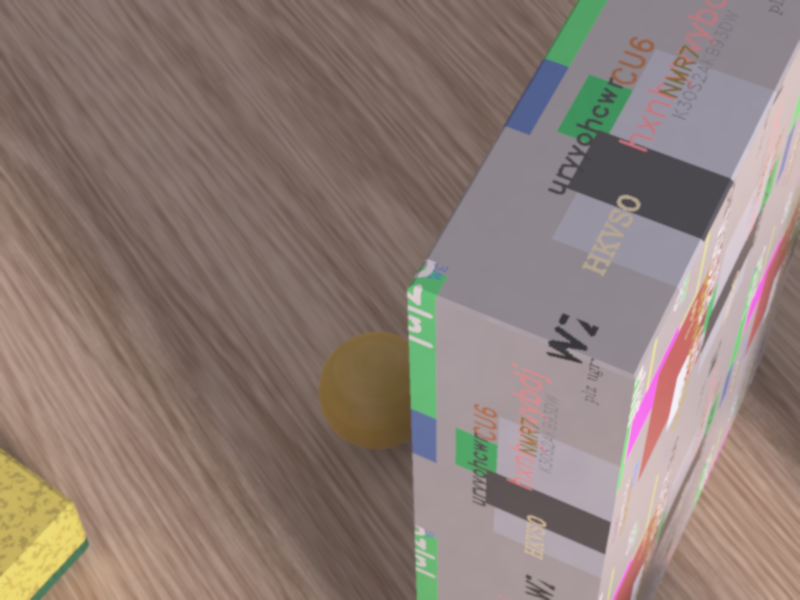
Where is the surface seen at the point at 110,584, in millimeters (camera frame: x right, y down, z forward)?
(-103, 101, 643)

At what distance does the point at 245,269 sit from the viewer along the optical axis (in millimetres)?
716

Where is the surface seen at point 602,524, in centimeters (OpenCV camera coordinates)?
(4.8, 5.3, 43.0)

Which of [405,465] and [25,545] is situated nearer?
[25,545]

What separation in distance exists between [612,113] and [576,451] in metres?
0.077

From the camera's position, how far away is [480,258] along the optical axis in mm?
389

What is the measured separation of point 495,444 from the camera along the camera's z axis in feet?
1.388

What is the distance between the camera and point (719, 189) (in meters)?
0.397

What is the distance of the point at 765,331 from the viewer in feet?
2.145

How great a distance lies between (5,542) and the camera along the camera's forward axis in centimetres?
61.7

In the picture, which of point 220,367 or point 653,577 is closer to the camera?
point 653,577

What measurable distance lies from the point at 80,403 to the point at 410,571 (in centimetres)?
14.3

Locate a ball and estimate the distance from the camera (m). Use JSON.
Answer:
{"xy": [368, 390], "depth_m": 0.638}

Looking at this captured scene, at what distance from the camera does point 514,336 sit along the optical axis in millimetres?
381

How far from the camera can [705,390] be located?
523 mm

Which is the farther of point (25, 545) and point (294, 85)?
point (294, 85)

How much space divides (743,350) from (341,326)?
0.563 ft

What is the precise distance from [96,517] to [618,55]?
318mm
